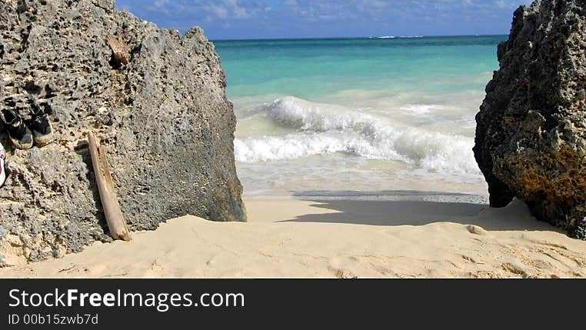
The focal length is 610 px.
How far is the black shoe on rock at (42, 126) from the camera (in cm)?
402.3
